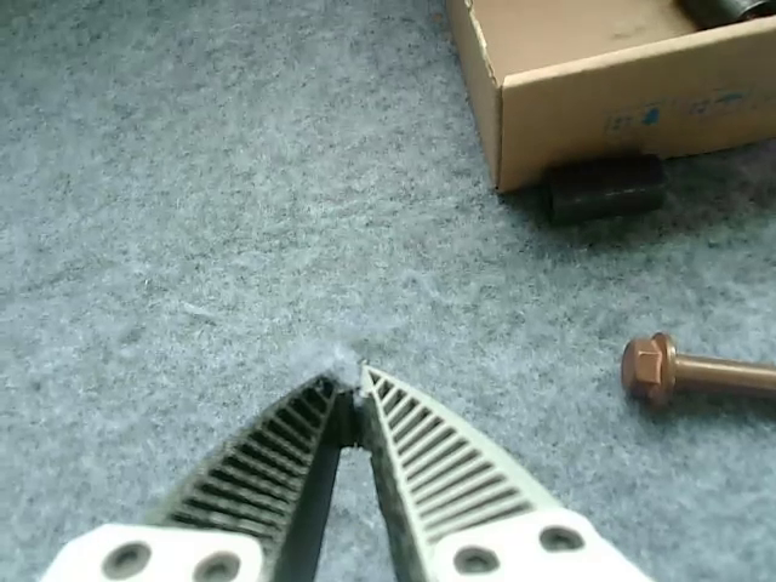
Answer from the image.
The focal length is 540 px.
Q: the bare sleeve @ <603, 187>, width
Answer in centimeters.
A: My estimate is 1.8 cm.
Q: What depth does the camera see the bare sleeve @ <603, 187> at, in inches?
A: Looks like 6.8 in.
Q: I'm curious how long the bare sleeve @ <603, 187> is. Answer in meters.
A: Somewhere around 0.035 m.
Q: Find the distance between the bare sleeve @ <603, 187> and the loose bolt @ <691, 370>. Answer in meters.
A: The distance is about 0.061 m.
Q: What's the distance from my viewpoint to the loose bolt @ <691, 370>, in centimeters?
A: About 14.8 cm.
